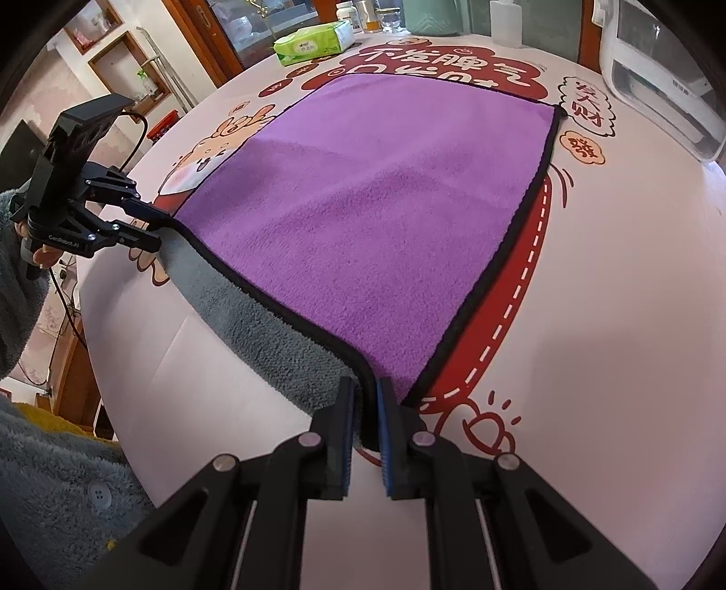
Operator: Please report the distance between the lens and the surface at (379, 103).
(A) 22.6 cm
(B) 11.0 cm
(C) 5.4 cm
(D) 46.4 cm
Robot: A
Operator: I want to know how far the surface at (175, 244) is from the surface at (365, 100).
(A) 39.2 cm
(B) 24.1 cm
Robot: B
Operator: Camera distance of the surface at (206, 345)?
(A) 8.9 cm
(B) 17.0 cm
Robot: B
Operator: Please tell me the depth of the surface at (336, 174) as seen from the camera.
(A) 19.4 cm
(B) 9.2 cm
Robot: A
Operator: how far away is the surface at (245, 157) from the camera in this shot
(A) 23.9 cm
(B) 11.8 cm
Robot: A
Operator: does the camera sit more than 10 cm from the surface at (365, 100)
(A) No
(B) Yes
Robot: B
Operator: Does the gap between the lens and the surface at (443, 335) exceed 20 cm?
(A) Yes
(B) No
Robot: B
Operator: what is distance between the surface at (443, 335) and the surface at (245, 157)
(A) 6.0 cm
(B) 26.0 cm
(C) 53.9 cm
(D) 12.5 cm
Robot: B
